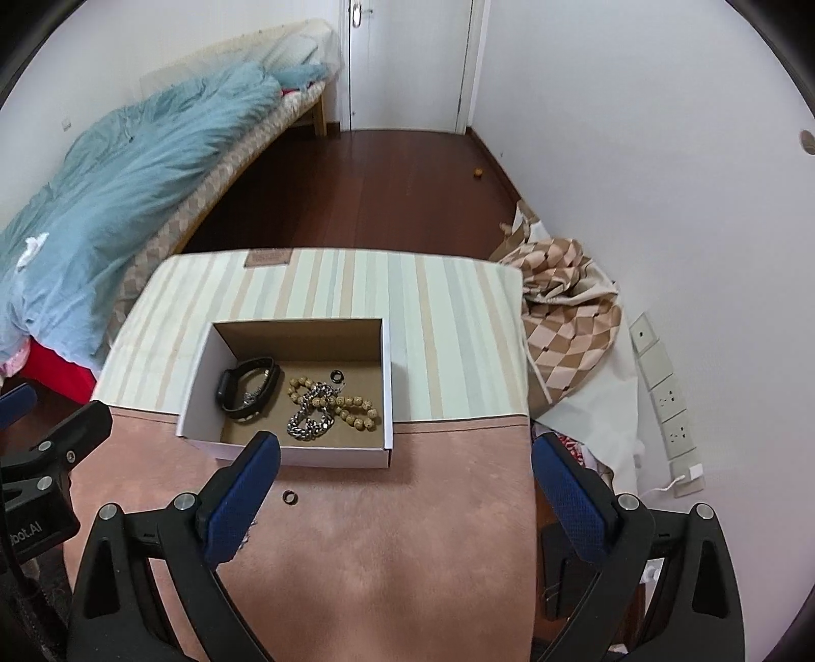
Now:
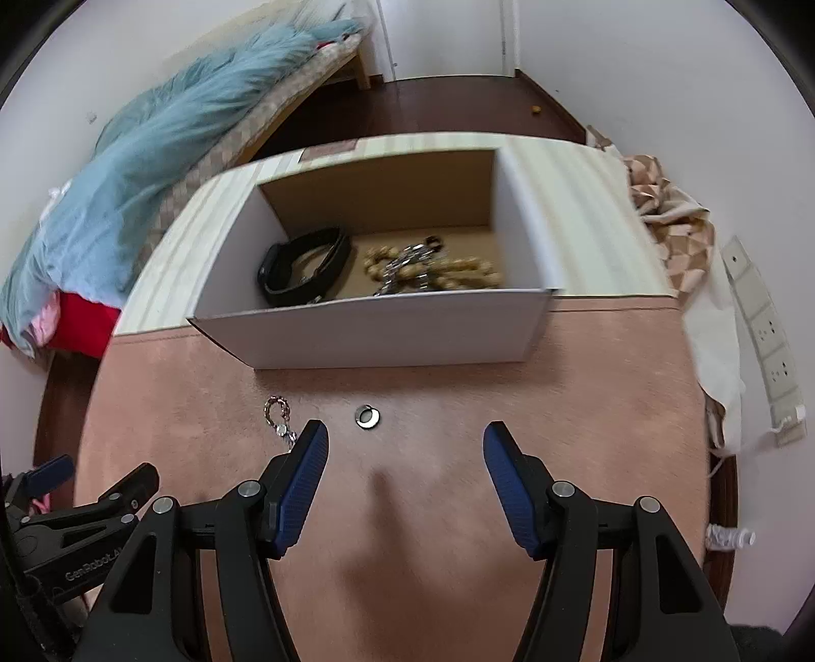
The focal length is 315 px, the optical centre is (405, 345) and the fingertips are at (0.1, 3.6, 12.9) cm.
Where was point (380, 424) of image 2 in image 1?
[297, 502]
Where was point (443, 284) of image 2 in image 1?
[339, 412]
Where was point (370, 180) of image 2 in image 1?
[293, 333]
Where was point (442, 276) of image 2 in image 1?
[339, 407]
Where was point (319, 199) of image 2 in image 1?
[258, 340]
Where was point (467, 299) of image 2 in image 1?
[341, 452]
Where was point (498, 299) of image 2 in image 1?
[359, 452]
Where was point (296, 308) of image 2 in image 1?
[244, 446]
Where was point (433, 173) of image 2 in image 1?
[337, 333]
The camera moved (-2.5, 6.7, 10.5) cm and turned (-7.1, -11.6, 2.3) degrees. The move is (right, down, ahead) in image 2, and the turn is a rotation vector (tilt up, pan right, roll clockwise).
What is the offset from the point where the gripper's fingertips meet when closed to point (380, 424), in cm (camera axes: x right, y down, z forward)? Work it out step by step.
Same point in image 1: (297, 502)
Lens distortion: too large to triangulate
Estimated depth: about 17.1 cm
Right of the camera = (x - centre x) * depth / focal length = (380 - 405) * 17.1 / 315 = -1.4 cm
Down from the camera = (y - centre y) * depth / focal length = (424 - 345) * 17.1 / 315 = 4.3 cm
From the fingertips = (right, down, depth) - fingertips = (-1.4, 4.3, 17.1) - (0.1, 3.6, 12.9) = (-1.5, 0.7, 4.2) cm
Between the fingers? no
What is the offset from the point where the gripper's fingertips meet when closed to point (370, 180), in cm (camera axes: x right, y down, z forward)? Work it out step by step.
Same point in image 1: (293, 333)
Lens distortion: too large to triangulate
Estimated depth: about 19.2 cm
Right of the camera: about -2.4 cm
Down from the camera: about -11.3 cm
From the fingertips = (right, down, depth) - fingertips = (-2.4, -11.3, 19.2) - (0.1, 3.6, 12.9) = (-2.5, -14.9, 6.3) cm
Between the fingers? no
